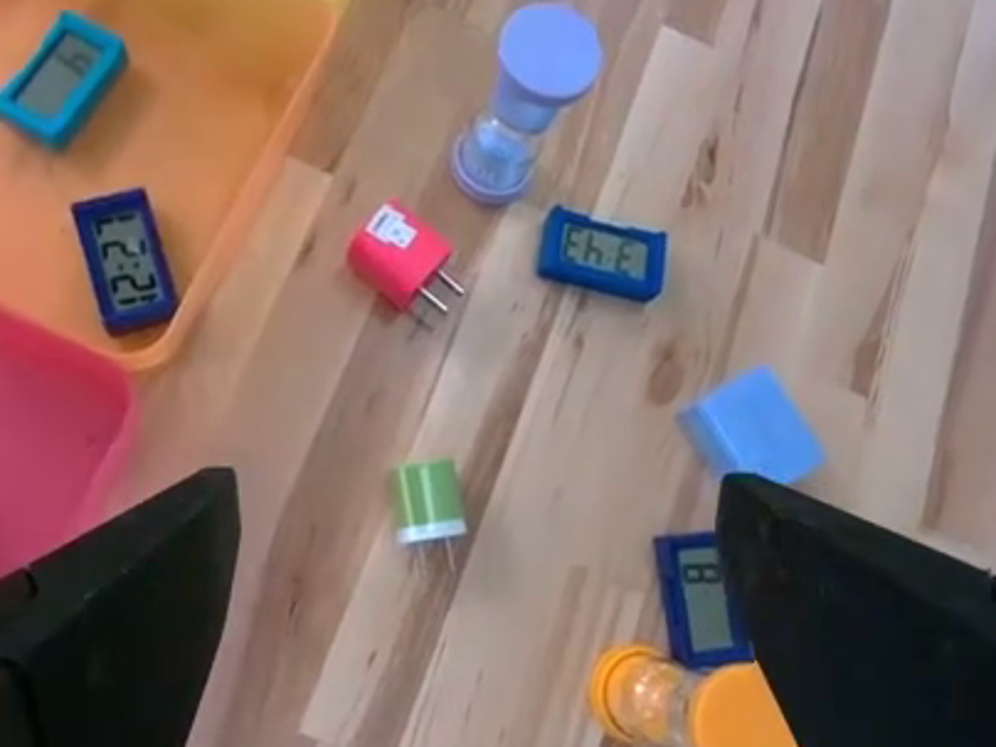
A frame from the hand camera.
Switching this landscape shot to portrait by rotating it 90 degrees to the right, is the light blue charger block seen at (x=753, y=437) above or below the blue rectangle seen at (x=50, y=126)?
Below

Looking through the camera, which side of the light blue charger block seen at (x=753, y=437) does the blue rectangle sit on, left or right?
Left

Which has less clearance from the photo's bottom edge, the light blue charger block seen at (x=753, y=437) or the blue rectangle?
The light blue charger block

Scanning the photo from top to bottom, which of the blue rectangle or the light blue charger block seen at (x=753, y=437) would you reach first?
The blue rectangle

